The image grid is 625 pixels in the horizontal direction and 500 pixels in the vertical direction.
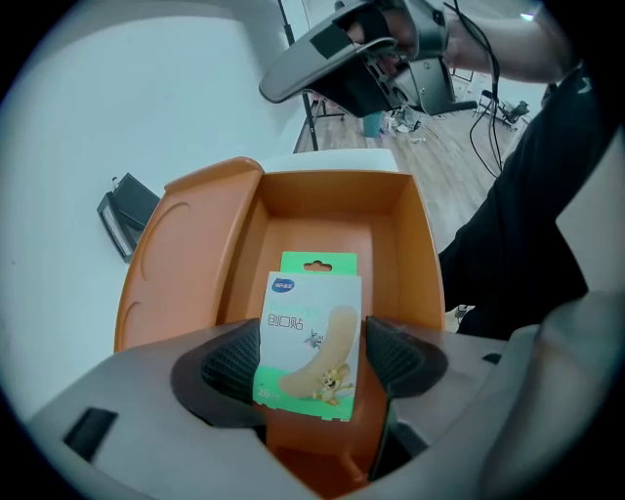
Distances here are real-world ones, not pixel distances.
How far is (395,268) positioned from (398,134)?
2.619m

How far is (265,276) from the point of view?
0.144 metres

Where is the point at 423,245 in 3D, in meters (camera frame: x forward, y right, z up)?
(0.100, 0.086, 0.004)

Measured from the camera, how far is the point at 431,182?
1226mm

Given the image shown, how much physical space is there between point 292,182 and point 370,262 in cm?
11.2

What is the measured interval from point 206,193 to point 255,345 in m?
0.150

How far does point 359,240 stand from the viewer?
0.150 meters

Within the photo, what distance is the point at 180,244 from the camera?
111 mm

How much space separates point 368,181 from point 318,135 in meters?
2.429

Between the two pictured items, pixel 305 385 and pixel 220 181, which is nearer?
pixel 305 385

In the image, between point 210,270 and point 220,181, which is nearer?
point 210,270

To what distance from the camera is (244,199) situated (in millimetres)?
118

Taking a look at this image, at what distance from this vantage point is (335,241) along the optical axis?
0.152 metres

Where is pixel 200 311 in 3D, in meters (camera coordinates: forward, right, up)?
(0.086, -0.079, -0.043)

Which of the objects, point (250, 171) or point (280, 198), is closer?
point (250, 171)

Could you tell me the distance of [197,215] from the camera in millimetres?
121

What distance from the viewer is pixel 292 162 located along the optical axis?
0.239m

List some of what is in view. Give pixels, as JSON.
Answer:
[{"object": "package", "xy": [310, 333]}]
